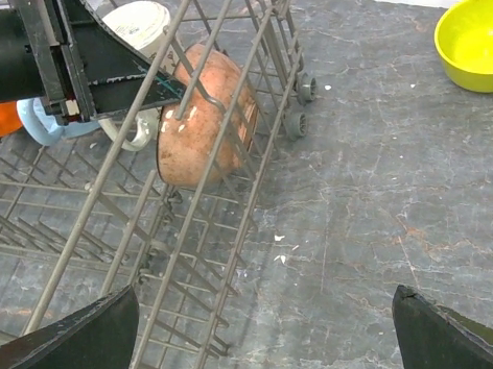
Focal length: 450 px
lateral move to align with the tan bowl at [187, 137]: Left by 2.6 inches.
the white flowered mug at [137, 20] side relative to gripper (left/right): Left.
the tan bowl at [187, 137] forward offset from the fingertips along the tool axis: 8.7 inches.
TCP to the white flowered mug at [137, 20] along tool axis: 14.6 inches.
